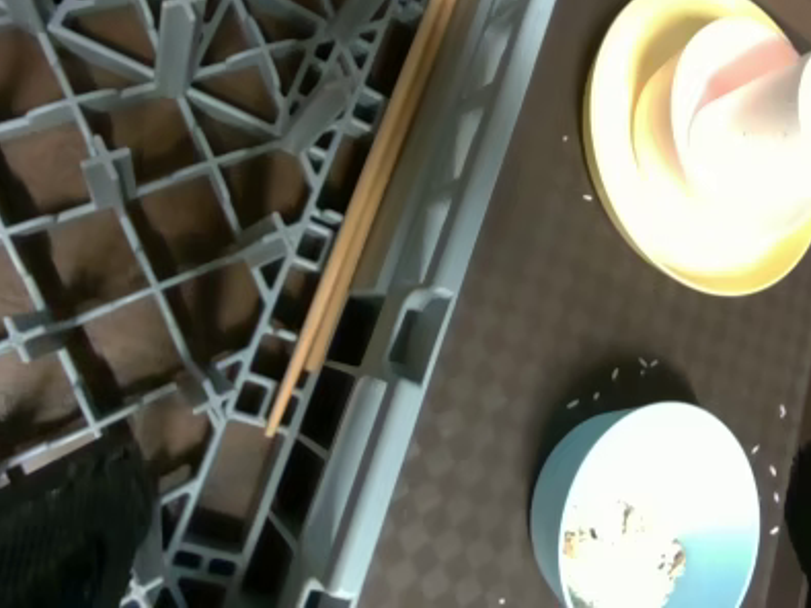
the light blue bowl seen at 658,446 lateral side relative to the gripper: Right.
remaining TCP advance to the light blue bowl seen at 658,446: 19.0 centimeters.
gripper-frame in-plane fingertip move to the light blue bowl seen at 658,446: 10.2 centimeters to the right, 17.4 centimeters down.
